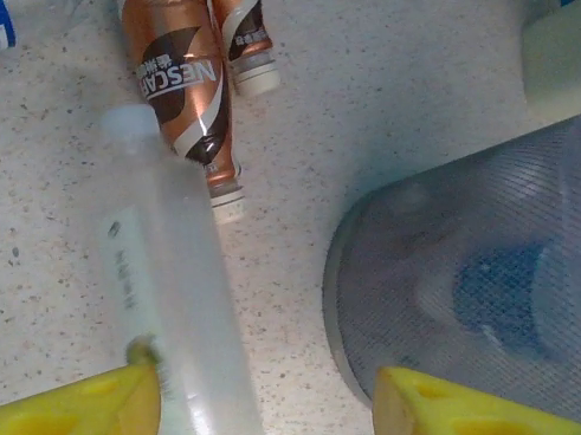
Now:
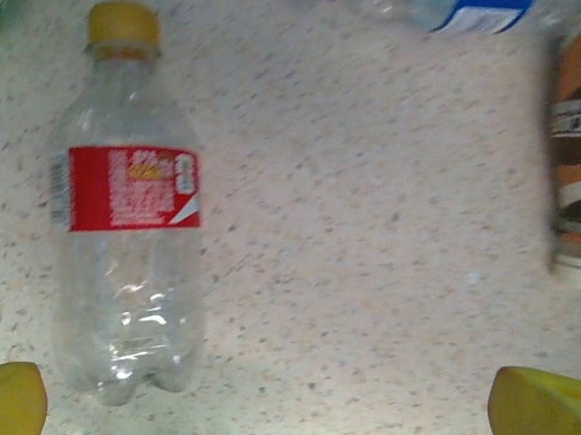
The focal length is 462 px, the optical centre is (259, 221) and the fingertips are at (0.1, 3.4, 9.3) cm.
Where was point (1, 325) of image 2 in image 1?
out of view
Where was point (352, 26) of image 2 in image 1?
out of view
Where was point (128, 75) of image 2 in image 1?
out of view
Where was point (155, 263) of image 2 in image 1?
out of view
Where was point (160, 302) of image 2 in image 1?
out of view
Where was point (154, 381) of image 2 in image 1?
out of view
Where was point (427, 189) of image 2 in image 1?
[37, 210]
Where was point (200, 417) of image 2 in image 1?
out of view
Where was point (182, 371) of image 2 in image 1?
out of view
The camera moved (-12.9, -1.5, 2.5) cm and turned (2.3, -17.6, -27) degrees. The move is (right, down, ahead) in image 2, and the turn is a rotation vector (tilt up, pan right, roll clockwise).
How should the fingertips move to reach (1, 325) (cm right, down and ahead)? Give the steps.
In image 1: out of view, so can't triangulate
Depth ≈ 21.2 cm
Right of the camera = (x − centre x) × depth ÷ focal length = (1 − 259) × 21.2 ÷ 462 = -11.8 cm
Down from the camera = (y − centre y) × depth ÷ focal length = (325 − 221) × 21.2 ÷ 462 = 4.8 cm
Offset = (right, down, depth) − fingertips = (-11.8, 4.8, 21.2) − (0.1, 3.4, 9.3) = (-11.9, 1.4, 11.9) cm
Would the fingertips close on that exact spot? no
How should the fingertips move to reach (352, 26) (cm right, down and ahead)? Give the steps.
In image 1: out of view, so can't triangulate
Depth ≈ 25.5 cm
Right of the camera ≈ 5.2 cm
Down from the camera ≈ -10.9 cm
Offset = (right, down, depth) − fingertips = (5.2, -10.9, 25.5) − (0.1, 3.4, 9.3) = (5.1, -14.3, 16.2) cm
Would the fingertips close on that exact spot? no
